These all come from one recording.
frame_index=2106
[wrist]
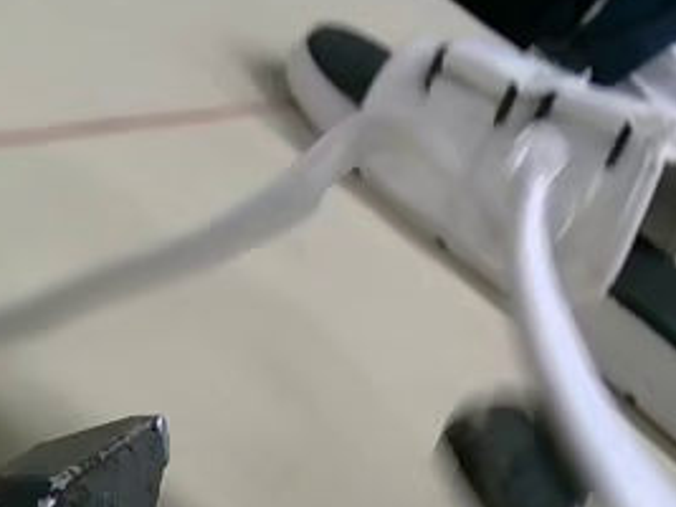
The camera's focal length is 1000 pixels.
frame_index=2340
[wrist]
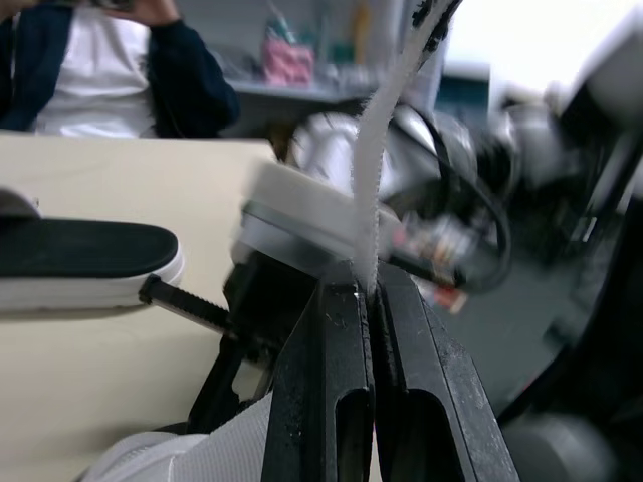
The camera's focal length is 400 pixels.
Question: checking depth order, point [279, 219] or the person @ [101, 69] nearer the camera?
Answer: point [279, 219]

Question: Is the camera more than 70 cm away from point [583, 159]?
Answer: no

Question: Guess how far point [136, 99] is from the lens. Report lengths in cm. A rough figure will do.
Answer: 94

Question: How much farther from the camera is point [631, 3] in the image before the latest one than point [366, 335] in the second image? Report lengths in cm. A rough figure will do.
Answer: 102

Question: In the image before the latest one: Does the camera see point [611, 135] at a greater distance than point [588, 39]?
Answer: no

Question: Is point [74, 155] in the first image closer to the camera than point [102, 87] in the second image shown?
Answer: yes

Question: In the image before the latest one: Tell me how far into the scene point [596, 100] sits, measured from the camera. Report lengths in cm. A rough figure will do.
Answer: 34

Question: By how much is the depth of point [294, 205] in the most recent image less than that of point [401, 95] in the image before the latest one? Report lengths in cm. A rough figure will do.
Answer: 23

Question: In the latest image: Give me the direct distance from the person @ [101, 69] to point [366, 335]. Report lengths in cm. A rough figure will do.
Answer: 107

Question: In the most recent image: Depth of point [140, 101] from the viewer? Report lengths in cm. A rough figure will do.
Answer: 94

